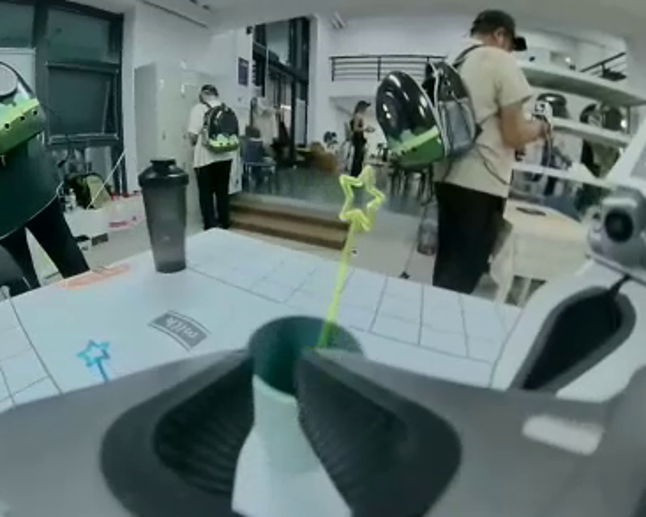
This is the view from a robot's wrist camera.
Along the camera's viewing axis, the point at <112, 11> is 1595 mm out.
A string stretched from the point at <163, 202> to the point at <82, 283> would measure 227 mm.
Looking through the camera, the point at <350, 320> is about 414 mm away.
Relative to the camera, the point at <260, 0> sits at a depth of 2437 mm.
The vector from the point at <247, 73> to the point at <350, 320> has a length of 4932 mm.
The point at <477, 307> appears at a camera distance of 467 mm.
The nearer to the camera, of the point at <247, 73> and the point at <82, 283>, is the point at <82, 283>.
